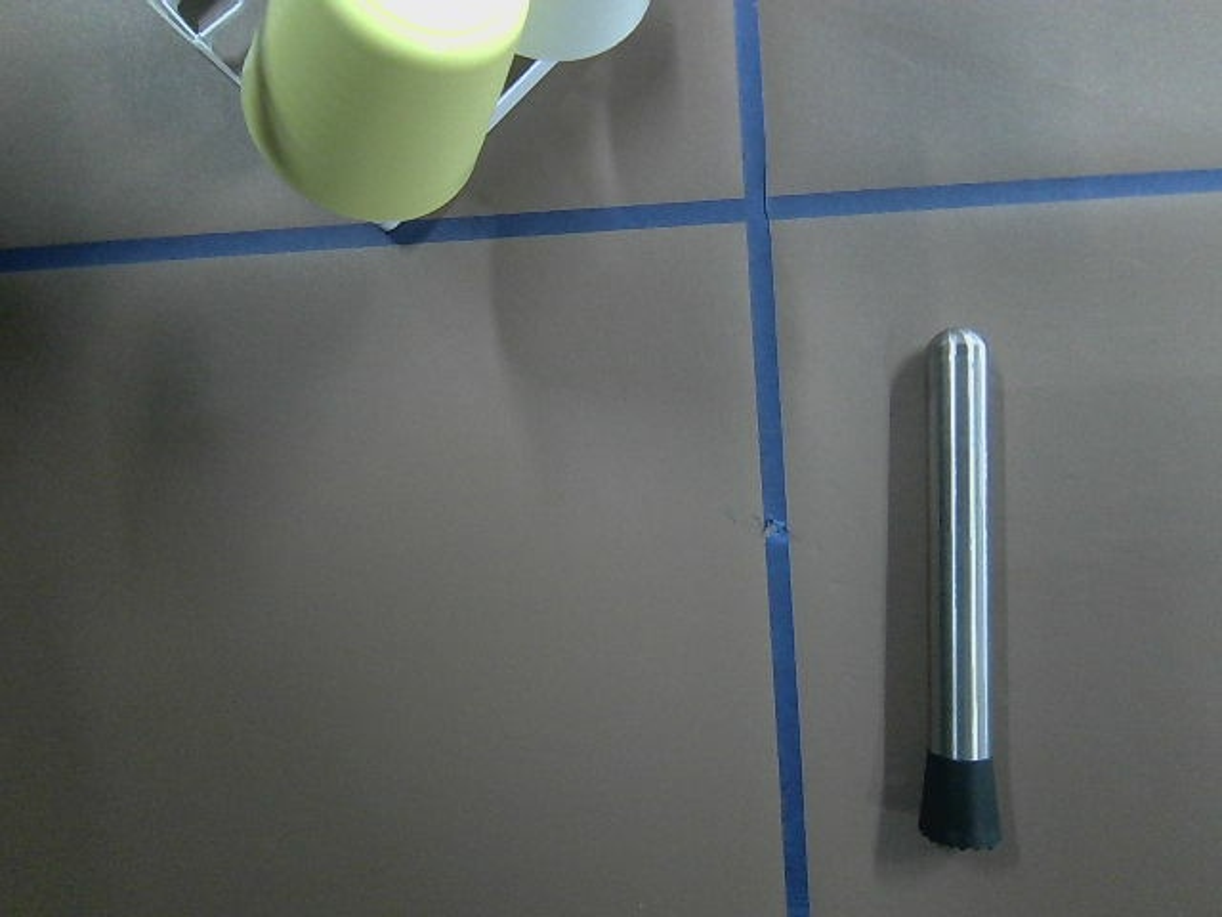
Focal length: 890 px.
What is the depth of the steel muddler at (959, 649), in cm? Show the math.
Real span: about 21.4 cm
Edge pixels: (959, 331), (959, 849)
Apparent span = 849 - 331 = 518 px
Distance from the camera = focal length * real span / apparent span = 890 * 21.4 / 518 = 36.8 cm
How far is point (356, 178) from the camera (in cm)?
25.8
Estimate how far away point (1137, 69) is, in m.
0.365
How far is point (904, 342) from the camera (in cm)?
36.9
